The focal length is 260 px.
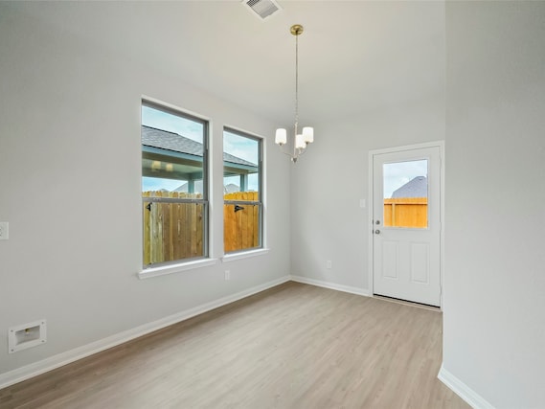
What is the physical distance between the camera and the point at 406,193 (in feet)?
11.9

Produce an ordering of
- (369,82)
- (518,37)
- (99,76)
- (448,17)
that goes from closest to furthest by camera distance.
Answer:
(518,37) < (448,17) < (99,76) < (369,82)

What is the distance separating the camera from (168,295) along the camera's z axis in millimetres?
2844

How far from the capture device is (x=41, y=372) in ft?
6.49

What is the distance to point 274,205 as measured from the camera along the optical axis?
4.35 meters

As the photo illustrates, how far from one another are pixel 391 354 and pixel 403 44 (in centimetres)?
271

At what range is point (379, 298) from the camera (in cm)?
375

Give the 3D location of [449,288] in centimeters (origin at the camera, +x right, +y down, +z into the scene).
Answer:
(131, 63, 196)

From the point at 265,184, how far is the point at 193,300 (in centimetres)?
202

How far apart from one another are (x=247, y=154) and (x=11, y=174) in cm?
272

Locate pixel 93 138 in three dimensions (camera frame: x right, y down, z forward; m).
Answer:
(-1.59, -0.59, 2.30)

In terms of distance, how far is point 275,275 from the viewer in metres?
4.36

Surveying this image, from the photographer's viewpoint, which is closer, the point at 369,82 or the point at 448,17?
the point at 448,17

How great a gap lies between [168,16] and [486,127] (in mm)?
2378

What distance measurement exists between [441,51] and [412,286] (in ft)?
9.15

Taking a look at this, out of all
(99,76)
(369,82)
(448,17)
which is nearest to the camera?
(448,17)

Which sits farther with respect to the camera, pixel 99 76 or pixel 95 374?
pixel 99 76

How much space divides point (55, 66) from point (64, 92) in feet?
0.65

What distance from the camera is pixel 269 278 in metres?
4.24

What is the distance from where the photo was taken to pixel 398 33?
84.5 inches

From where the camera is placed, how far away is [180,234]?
10.2ft

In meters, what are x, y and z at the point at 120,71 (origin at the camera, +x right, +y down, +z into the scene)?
(-1.46, -1.27, 2.48)

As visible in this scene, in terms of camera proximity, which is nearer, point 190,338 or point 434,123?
point 190,338
